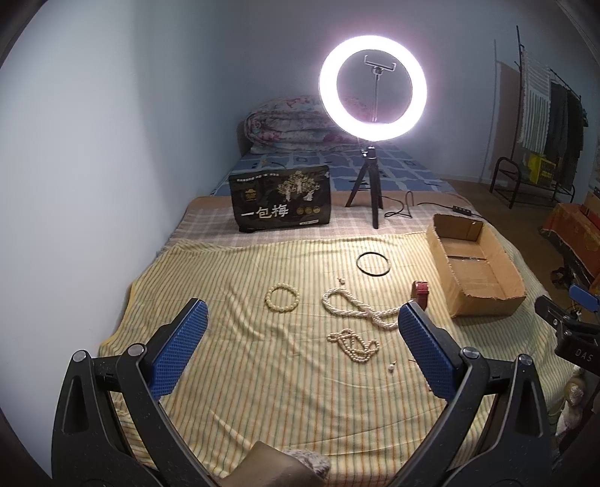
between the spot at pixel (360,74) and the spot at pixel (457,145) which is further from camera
The spot at pixel (457,145)
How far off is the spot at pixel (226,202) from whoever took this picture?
Roughly 70.5cm
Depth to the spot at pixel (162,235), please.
Roughly 52.9cm
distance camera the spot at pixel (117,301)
Roughly 33.8cm
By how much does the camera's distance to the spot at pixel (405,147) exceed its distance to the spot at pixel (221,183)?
Roughly 78.5cm
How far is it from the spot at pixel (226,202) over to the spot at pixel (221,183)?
Roughly 26.6cm
